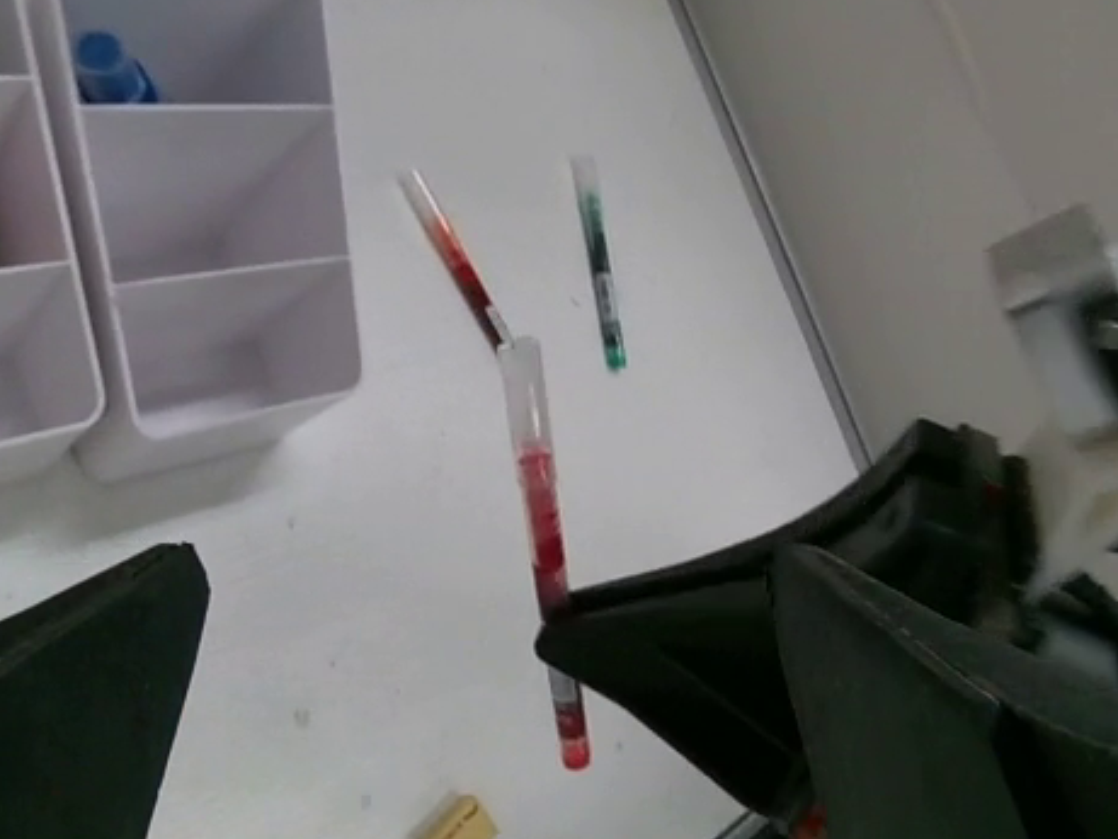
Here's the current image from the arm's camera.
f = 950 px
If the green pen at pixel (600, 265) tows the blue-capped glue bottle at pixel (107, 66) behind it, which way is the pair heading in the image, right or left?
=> right
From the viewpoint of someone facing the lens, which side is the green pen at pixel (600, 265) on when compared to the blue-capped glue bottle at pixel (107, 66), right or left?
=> left
